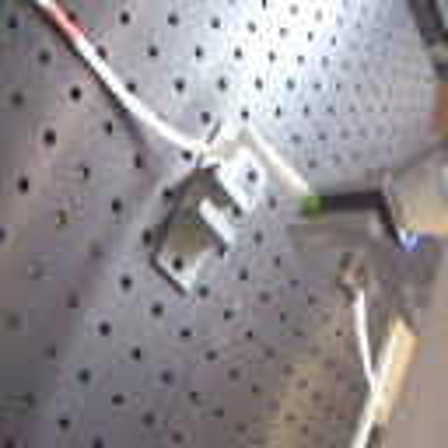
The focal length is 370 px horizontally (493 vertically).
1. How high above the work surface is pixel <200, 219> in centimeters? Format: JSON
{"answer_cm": 2.1}
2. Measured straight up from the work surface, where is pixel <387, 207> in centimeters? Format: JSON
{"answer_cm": 14.8}
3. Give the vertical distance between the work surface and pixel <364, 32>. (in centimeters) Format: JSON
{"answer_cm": 0.0}
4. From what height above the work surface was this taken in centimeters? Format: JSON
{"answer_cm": 20.7}
